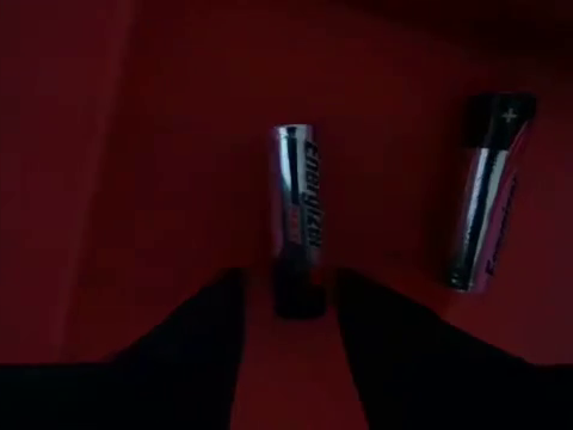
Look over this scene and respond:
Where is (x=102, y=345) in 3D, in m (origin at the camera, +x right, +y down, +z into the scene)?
(-0.055, 0.039, 0.109)

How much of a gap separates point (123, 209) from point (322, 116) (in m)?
0.059

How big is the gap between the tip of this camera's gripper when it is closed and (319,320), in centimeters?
1.4

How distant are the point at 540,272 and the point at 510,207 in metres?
0.023

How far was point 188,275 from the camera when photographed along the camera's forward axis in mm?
107

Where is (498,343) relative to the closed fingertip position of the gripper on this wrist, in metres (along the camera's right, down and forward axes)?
(0.060, 0.018, 0.005)

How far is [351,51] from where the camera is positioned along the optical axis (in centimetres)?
9.8

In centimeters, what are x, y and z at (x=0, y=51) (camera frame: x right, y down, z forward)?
(-7.3, -4.2, 9.2)

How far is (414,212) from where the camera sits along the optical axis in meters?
0.108

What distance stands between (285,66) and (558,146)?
0.073m

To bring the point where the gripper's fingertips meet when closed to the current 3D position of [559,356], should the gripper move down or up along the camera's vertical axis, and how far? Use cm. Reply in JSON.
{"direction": "down", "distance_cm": 2.2}

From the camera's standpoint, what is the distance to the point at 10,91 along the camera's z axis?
0.308 feet

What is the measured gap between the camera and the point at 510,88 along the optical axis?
4.04 inches

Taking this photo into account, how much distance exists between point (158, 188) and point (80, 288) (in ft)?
0.123

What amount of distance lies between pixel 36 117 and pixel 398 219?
10.0 cm

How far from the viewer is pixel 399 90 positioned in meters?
0.101

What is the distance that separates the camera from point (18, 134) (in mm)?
96

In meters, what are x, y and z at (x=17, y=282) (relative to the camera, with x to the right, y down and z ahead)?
(-0.077, 0.019, 0.103)

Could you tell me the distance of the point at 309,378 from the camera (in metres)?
0.115

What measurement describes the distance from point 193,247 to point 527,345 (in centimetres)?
9.9

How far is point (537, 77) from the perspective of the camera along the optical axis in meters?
0.102

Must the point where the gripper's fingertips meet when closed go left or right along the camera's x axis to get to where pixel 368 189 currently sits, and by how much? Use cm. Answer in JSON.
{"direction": "right", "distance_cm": 2.1}
